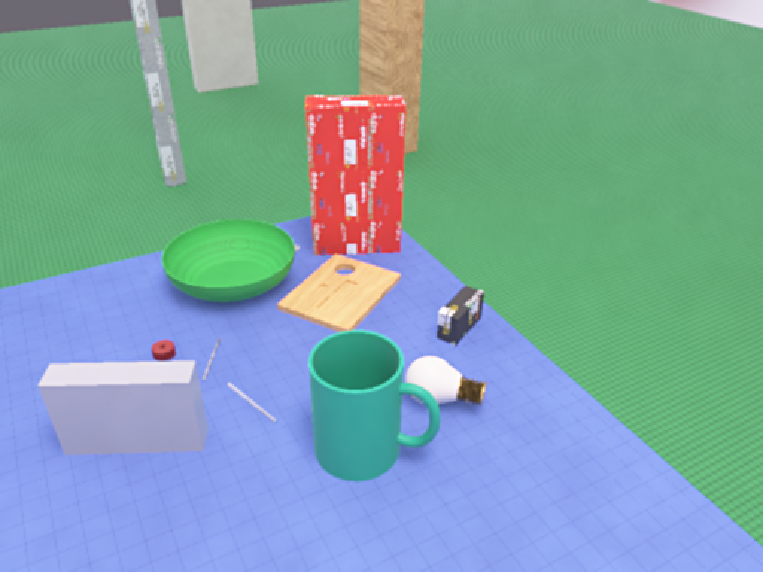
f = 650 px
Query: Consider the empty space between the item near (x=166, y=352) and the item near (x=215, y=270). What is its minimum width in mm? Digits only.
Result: 66
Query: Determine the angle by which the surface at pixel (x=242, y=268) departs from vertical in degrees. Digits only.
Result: 89
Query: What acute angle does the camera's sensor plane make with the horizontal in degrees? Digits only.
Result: 55
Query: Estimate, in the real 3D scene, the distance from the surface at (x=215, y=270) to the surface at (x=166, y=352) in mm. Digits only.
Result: 180
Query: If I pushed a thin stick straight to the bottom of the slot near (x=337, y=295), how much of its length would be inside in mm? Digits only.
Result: 4
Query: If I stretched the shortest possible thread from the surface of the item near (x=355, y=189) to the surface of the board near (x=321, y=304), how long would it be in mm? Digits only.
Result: 11
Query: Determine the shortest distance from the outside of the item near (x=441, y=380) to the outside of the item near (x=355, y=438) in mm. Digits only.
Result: 32
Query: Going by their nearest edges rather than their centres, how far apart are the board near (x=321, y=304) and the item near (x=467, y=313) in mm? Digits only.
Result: 92
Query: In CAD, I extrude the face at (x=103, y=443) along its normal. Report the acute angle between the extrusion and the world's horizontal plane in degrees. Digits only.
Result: 0
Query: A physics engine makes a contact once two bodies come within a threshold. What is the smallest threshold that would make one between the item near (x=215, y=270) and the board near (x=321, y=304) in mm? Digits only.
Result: 19
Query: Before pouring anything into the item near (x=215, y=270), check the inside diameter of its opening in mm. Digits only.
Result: 161
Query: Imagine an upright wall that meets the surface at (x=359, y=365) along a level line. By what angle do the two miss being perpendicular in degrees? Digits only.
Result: 90
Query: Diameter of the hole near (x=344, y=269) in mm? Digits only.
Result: 28
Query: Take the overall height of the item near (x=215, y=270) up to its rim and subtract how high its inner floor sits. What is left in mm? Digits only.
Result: 44
